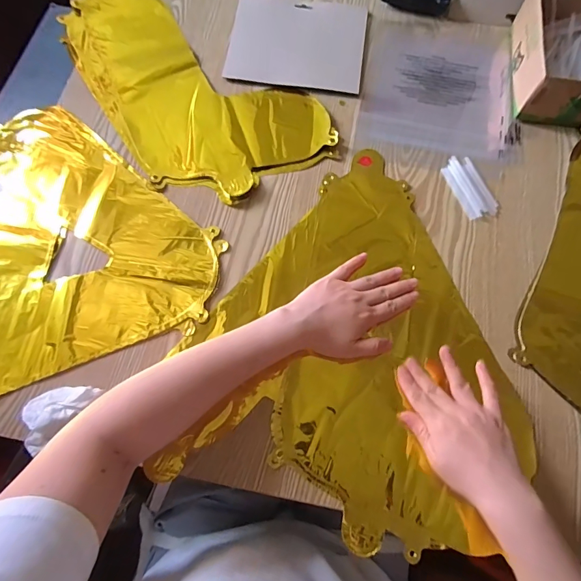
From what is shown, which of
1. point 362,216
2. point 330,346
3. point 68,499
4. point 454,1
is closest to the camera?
point 68,499

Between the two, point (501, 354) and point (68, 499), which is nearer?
point (68, 499)

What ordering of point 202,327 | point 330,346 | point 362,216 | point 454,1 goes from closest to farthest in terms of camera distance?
point 330,346, point 202,327, point 362,216, point 454,1

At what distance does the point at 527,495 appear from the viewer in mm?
310

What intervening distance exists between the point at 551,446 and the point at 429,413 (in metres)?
0.145

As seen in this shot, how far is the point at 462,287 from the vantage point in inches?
17.82

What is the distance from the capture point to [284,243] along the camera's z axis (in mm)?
474

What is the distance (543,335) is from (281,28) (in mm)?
563

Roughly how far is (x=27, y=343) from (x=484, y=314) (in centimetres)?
52.0

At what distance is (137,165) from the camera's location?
51.8 cm

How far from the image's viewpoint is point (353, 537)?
36.2 cm

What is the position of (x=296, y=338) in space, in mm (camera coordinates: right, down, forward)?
(6, 49, 385)

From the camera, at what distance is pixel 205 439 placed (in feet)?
1.305

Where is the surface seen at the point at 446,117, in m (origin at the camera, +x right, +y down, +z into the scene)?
(0.220, -0.243, 0.542)

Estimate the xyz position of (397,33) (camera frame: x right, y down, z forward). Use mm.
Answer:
(166, -395, 600)

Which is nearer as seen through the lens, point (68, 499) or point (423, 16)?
point (68, 499)

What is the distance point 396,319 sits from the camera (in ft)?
1.437

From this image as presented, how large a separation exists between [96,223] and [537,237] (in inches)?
21.60

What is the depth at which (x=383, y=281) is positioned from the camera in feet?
1.449

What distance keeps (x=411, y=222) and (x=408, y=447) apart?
26.3cm

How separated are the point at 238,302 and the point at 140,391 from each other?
15.4 centimetres

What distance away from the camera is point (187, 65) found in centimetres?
57.9

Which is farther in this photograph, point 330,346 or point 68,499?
point 330,346
